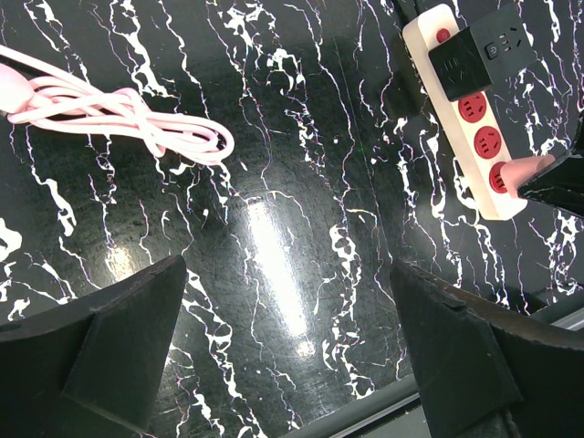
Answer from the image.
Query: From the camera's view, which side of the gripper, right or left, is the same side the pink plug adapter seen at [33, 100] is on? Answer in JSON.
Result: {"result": "left"}
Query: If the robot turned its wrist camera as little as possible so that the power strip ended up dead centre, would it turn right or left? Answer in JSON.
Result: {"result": "right"}
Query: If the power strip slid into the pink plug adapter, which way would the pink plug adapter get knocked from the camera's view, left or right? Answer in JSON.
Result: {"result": "left"}
